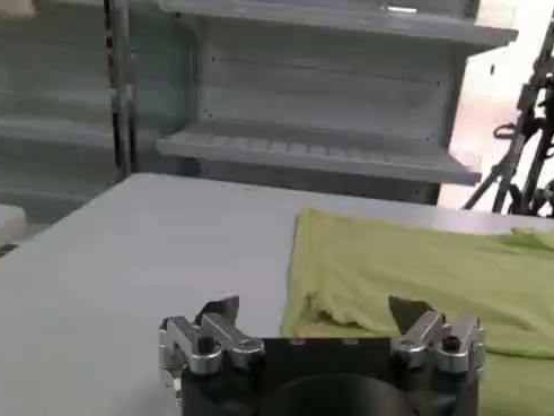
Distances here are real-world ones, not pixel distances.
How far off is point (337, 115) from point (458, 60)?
44.2 cm

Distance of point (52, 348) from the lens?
24.9 cm

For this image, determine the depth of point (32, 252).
35.5 cm

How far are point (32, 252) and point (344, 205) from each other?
37.3 cm

